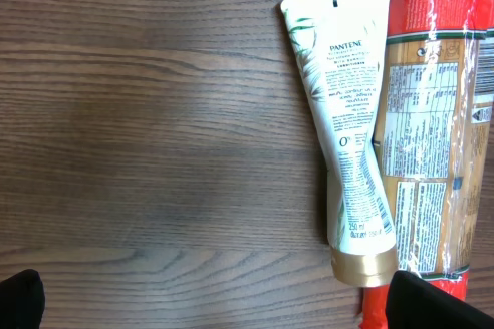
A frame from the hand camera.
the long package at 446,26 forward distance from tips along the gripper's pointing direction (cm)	16.9
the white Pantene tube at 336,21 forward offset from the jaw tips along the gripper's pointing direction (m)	0.173
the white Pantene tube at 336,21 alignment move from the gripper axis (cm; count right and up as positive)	8.7, 6.8
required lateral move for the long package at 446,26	right
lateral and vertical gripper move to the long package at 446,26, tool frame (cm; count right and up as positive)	16.0, 6.6
